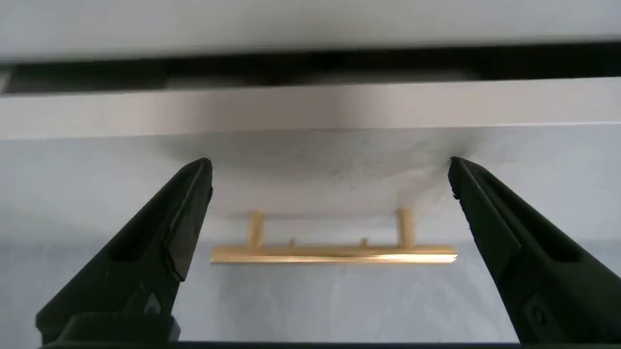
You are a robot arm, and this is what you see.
is point 374,176 behind point 254,281 depth-wise
(Y/N)
Answer: N
What is the direct line distance between point 334,277 and point 53,127? Answer in a sentence.
Answer: In the real scene, point 334,277 and point 53,127 are separated by 0.575 meters, point to point.
Seen from the camera, which is farther off, point 239,159 or point 114,181? Answer in a sentence.
Answer: As for point 239,159 and point 114,181, the farther away is point 114,181.
I'm wondering how far point 114,181 is from point 254,281. Answer in a sentence.
Answer: The distance of point 254,281 from point 114,181 is about 0.519 meters.
Could you tell me how far apart point 239,159 and point 374,176 really are? Answer in a sentence.
Answer: In the real scene, point 239,159 and point 374,176 are separated by 0.069 meters, point to point.
As seen in the photo, which lies farther from the camera: point 334,277 or point 316,145? Answer in a sentence.
Answer: Of point 334,277 and point 316,145, the camera is farther from point 334,277.
